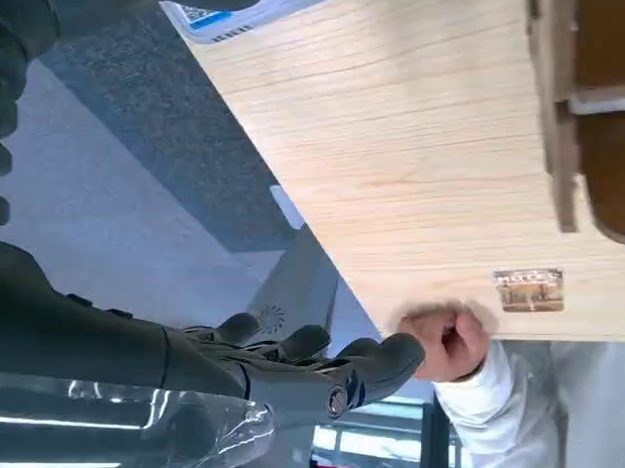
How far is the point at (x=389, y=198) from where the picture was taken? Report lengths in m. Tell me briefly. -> Depth: 0.323 m.
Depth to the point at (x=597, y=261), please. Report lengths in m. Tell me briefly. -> It's roughly 0.351 m from the lens.
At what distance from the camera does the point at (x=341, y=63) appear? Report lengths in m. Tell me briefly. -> Its depth is about 0.228 m.
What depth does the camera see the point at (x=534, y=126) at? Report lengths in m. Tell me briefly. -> Roughly 0.243 m from the viewpoint.
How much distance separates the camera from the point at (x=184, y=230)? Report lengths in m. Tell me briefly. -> 1.910 m or so.
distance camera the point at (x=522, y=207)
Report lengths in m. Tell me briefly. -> I'd say 0.307 m.
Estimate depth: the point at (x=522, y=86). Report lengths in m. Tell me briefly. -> Approximately 0.222 m.
